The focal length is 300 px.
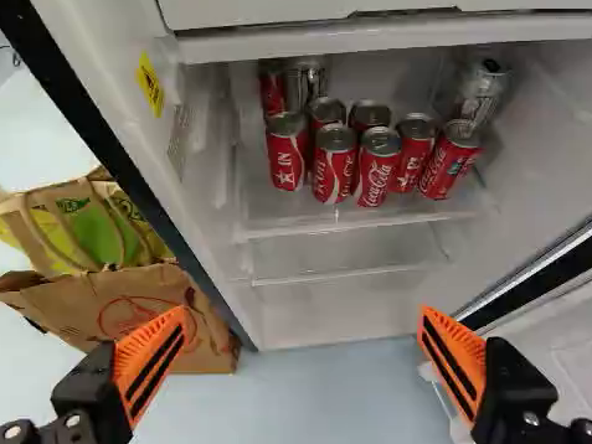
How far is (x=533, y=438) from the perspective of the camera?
0.294ft

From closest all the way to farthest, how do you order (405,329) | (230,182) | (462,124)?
(462,124) < (230,182) < (405,329)

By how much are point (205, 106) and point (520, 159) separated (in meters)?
0.40

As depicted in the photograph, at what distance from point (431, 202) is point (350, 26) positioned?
0.30 metres

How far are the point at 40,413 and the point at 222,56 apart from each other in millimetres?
856

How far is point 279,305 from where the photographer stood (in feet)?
2.37

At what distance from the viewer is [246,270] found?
0.49 m

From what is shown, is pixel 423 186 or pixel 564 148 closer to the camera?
pixel 564 148

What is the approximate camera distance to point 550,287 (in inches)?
14.15

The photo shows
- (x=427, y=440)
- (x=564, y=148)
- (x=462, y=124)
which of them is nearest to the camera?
(x=564, y=148)

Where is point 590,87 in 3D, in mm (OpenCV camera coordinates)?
(294, -135, 297)

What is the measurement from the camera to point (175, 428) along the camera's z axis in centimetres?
60.4

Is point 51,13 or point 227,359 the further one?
point 227,359

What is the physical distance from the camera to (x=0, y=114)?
1.27 m

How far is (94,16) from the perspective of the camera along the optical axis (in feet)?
0.48

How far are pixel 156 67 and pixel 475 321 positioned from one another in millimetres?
581

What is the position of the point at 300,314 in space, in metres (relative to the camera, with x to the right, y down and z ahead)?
(0.014, 0.229, 0.714)

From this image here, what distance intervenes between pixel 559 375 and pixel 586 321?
85 mm

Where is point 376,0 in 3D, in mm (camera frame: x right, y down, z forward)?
(54, -148, 210)

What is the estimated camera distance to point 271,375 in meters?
0.66

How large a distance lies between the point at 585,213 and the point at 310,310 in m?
0.54

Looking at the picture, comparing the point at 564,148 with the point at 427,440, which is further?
the point at 427,440

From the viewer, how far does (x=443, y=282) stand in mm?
606
